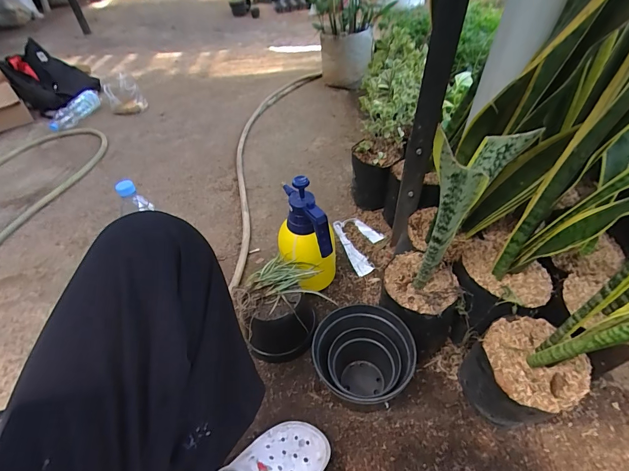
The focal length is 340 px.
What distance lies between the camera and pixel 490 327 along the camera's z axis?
579 mm

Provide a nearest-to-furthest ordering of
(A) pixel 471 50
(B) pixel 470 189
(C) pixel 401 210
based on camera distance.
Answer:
(B) pixel 470 189 → (C) pixel 401 210 → (A) pixel 471 50

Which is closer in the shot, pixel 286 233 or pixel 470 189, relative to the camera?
pixel 470 189

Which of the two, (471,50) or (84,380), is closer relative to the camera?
(84,380)

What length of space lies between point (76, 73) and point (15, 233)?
94.0 cm

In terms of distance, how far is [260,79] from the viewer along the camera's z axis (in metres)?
1.773

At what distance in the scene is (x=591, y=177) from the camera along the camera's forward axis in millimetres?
647

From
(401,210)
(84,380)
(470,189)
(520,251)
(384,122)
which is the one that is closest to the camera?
(84,380)

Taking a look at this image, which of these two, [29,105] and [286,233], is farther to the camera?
[29,105]

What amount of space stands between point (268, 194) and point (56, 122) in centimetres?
113.7

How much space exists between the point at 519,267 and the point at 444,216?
0.830 ft

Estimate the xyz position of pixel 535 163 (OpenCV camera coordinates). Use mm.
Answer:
(371, -121, 572)

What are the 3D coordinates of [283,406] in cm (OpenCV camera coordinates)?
(-6.2, 33.8, 67.3)

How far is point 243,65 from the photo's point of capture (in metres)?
2.000

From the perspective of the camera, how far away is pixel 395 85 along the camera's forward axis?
3.098 feet

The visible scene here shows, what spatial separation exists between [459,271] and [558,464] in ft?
1.142

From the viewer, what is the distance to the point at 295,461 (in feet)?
1.823

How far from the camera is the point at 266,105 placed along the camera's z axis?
1558mm

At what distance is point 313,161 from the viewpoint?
1287 mm

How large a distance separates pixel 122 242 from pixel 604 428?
823 millimetres

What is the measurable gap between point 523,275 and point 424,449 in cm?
35.7

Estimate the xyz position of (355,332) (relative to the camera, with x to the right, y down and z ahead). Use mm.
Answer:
(76, 182, 638)

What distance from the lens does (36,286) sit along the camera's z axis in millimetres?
937
